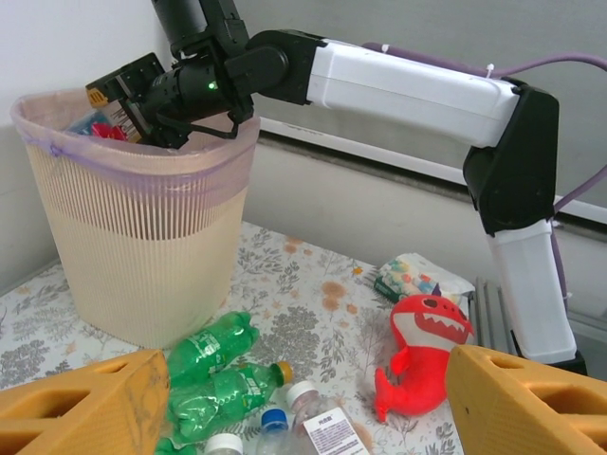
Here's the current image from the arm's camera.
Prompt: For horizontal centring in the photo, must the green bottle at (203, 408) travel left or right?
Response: right

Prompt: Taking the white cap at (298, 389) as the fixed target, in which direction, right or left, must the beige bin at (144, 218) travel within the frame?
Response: right

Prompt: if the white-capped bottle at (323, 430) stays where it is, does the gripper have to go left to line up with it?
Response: No

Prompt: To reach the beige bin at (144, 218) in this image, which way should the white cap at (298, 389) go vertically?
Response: up

